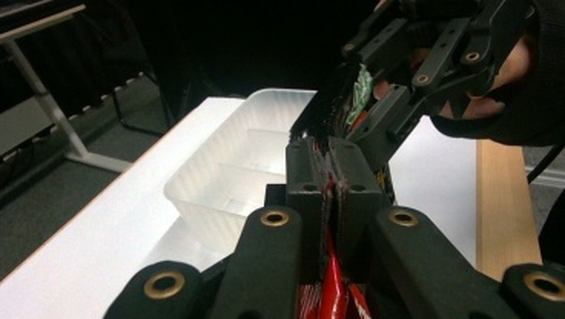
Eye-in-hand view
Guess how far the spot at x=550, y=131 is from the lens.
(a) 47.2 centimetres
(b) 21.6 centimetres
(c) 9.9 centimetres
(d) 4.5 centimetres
b
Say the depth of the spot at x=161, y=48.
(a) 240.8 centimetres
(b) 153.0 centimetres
b
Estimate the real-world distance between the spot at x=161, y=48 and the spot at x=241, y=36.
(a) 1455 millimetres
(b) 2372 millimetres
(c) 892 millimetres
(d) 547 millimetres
d
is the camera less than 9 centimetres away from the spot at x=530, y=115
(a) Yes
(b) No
b
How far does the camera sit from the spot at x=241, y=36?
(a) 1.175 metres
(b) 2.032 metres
a
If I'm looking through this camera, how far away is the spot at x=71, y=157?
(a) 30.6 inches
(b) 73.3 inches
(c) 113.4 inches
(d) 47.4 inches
b
